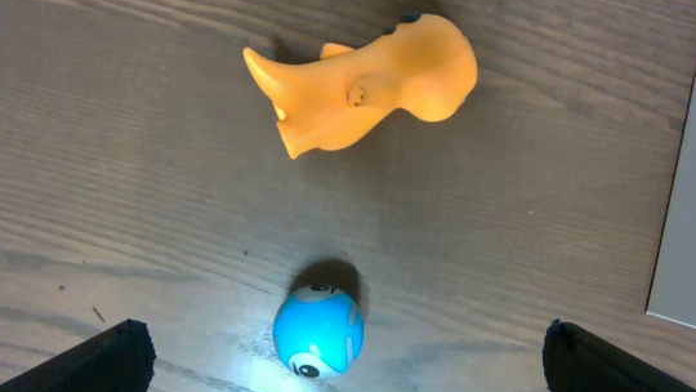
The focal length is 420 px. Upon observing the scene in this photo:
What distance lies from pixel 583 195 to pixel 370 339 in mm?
193

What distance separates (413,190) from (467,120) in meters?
0.07

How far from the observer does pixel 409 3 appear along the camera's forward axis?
1.050 feet

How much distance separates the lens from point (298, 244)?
0.31m

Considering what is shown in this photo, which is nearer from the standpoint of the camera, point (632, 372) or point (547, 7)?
point (632, 372)

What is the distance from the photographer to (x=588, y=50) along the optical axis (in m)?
0.32

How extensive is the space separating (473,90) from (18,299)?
37.1 centimetres

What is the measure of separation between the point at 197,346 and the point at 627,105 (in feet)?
1.22

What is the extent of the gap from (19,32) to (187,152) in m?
0.16

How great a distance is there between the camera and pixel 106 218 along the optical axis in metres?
0.31

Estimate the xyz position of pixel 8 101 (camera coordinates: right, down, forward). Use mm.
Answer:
(-255, -71, 308)

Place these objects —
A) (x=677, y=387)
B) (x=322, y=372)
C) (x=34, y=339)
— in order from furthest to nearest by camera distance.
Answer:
1. (x=34, y=339)
2. (x=322, y=372)
3. (x=677, y=387)

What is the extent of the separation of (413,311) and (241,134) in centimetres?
18.2

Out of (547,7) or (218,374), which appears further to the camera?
(547,7)

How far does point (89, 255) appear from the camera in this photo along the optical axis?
304mm

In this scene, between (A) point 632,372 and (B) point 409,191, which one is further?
(B) point 409,191

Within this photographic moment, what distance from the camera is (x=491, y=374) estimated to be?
0.31m

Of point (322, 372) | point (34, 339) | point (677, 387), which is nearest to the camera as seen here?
point (677, 387)

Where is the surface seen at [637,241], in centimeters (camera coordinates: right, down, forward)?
(21.9, 3.5, 31.6)

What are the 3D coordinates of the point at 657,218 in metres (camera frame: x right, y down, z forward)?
(0.235, 0.017, 0.317)

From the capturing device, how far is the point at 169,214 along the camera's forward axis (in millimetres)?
307

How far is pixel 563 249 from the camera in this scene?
0.31m

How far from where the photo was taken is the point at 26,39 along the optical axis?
0.31 m
